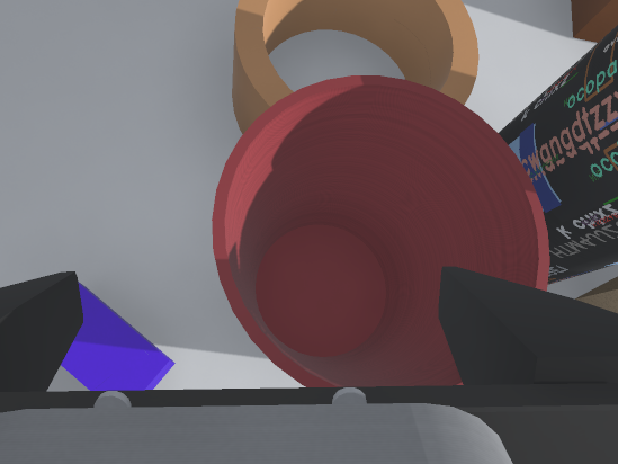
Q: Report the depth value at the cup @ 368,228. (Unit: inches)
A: The cup @ 368,228 sits about 8.5 in away.
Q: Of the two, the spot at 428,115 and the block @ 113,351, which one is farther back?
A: The more distant is the block @ 113,351.
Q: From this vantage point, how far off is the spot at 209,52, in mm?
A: Its depth is about 245 mm.
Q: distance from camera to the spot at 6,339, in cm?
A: 10.0 cm.
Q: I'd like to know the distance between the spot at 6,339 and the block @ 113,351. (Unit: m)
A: I get 0.082 m.
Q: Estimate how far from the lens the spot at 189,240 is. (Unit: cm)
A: The spot at 189,240 sits about 21.9 cm away.
